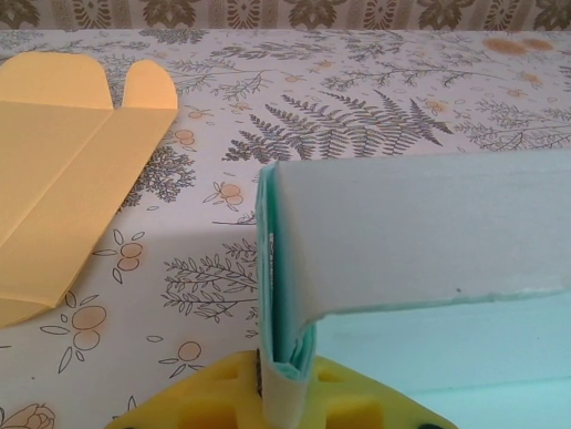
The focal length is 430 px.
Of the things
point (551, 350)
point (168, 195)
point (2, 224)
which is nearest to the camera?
point (551, 350)

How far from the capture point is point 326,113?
299 mm

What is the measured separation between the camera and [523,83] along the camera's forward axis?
1.196 ft

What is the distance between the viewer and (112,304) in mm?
172

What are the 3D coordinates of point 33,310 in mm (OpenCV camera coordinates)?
(-91, 35, 151)

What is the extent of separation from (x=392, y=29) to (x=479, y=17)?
100 mm

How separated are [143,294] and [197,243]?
0.117ft

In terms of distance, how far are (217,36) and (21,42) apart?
15.9 cm

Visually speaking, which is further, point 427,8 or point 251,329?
point 427,8

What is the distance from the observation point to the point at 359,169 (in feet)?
0.258

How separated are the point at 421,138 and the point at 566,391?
0.175 m

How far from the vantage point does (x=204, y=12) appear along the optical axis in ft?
1.359

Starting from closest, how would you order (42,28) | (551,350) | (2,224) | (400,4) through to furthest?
(551,350) → (2,224) → (42,28) → (400,4)

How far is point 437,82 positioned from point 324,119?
4.67 inches

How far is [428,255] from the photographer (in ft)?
0.205

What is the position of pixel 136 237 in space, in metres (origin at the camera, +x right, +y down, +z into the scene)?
(-0.070, 0.011, 0.199)

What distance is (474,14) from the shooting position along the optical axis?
18.61 inches

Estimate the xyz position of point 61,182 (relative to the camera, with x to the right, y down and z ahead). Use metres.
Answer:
(-0.112, -0.016, 0.210)

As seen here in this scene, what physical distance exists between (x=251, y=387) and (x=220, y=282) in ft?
0.372

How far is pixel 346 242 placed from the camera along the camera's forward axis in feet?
0.211

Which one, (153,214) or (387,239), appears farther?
(153,214)

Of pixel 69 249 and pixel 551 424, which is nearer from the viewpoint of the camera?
pixel 551 424

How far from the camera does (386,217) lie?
0.225 feet
